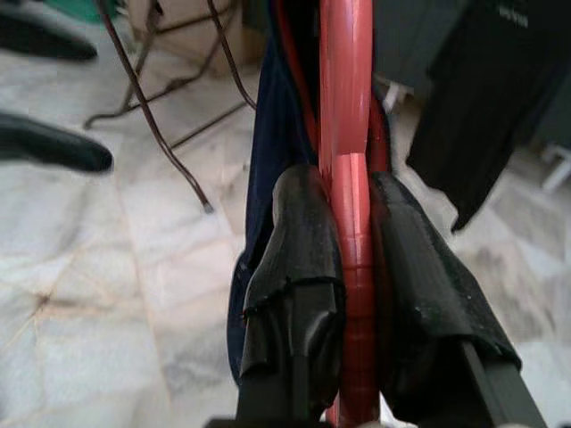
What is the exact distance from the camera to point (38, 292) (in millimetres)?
855

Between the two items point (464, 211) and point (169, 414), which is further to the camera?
point (464, 211)

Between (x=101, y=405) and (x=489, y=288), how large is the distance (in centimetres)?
101.7

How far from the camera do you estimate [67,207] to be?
3.420ft

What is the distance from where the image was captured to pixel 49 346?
77.7 cm

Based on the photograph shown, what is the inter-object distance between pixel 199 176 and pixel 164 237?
0.276 metres

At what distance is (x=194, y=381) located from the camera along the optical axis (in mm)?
764

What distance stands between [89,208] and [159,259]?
0.960ft

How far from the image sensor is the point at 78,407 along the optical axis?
0.706m

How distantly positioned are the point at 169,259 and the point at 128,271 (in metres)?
0.105

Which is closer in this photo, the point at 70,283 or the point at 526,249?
the point at 70,283

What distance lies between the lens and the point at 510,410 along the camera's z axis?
6.9 centimetres

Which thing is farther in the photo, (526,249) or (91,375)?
(526,249)

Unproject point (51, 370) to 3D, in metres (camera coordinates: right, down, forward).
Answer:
(-0.500, 0.342, 0.746)

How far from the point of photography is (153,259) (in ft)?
3.144

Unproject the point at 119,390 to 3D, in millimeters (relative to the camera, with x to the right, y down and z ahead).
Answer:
(-352, 378, 736)

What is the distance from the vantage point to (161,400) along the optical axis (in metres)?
0.730
